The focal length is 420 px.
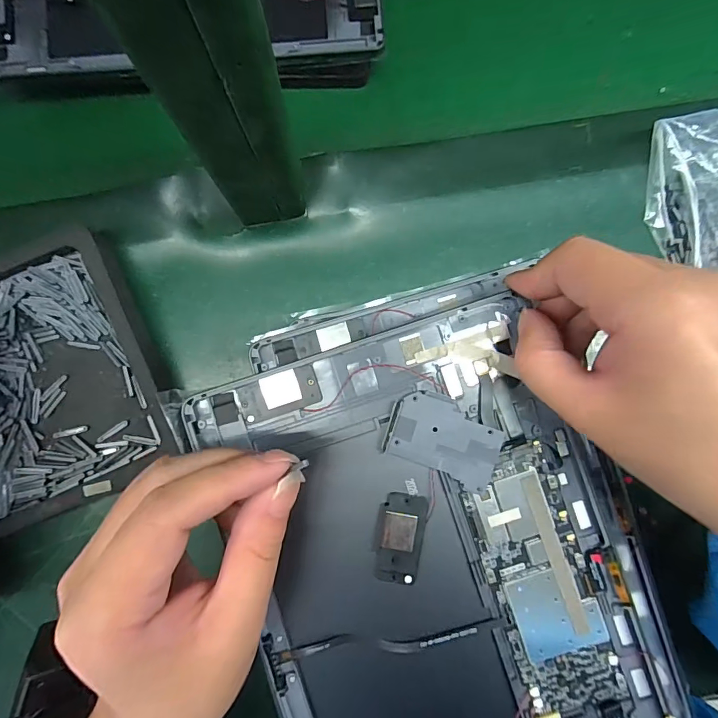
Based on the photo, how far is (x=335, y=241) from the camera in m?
0.28

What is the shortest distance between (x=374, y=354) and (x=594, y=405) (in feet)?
0.30

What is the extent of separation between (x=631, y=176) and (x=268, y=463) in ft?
0.99

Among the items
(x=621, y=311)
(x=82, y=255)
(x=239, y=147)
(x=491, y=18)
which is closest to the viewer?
(x=621, y=311)

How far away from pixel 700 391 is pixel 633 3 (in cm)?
34.7

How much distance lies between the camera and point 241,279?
10.91 inches

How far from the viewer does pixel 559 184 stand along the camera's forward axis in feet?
0.93

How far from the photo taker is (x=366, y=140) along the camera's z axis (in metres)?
0.29

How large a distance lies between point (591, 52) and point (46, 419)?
17.63 inches

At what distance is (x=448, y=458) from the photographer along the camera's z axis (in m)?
0.19

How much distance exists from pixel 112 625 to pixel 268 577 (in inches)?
1.96

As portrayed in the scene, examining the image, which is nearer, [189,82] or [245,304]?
[189,82]

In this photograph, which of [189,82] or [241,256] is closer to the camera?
[189,82]

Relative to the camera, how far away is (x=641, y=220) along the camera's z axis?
0.929ft

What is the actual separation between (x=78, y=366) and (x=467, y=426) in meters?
0.24

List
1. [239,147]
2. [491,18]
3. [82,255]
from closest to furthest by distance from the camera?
1. [239,147]
2. [82,255]
3. [491,18]

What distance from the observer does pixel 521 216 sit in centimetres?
27.9

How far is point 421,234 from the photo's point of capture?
280 millimetres

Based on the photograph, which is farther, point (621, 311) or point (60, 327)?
point (60, 327)

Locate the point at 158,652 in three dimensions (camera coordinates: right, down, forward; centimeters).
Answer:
(-6.3, 9.3, 13.3)

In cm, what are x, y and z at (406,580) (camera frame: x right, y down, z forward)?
(2.2, 10.2, 19.3)

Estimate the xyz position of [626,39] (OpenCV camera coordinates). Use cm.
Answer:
(19.5, -23.3, 30.8)

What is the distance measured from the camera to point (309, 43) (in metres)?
0.27
